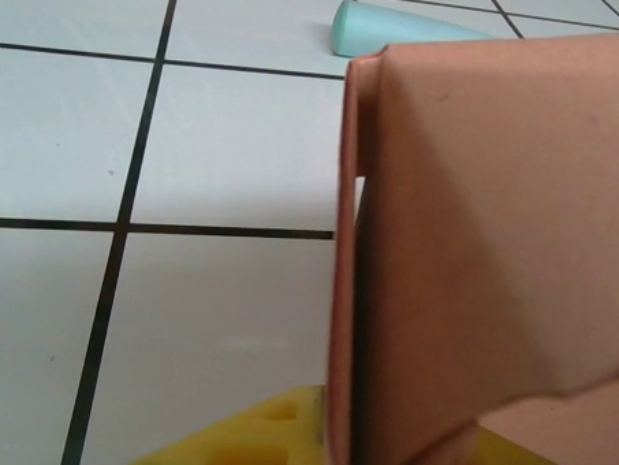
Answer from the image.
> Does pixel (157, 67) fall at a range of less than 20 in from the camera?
yes
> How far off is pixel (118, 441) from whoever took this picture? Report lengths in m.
About 0.124 m.
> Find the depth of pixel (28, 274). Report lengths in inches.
It's 5.9 in away.
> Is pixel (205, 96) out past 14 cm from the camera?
yes
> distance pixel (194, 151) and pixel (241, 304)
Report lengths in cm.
About 6.9 cm, straight-line.
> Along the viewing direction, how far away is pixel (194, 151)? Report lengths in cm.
The camera is 19.7 cm from pixel (194, 151).
